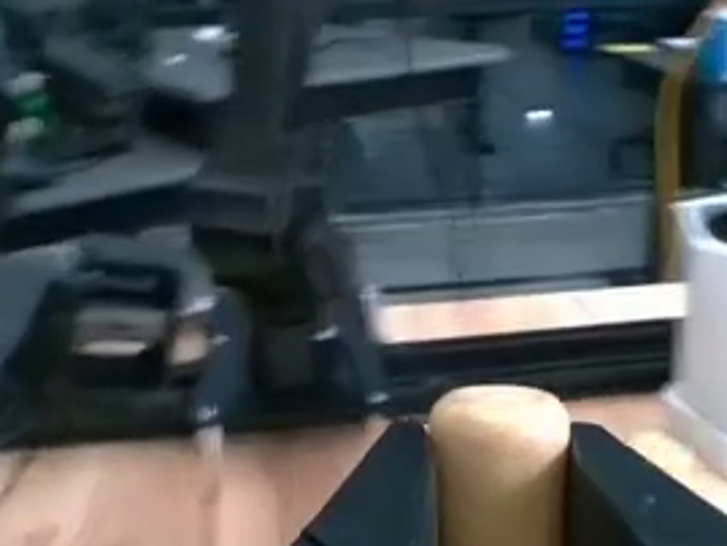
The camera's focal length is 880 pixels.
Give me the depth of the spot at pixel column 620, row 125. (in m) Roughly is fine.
approximately 3.58 m
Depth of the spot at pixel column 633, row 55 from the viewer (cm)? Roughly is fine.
approximately 256 cm
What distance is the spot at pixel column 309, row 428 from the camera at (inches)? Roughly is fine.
approximately 22 in
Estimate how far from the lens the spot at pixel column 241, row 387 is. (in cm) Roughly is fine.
approximately 58 cm
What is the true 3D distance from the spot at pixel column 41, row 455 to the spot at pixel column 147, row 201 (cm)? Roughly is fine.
approximately 42 cm
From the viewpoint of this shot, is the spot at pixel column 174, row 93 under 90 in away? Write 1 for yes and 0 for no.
1
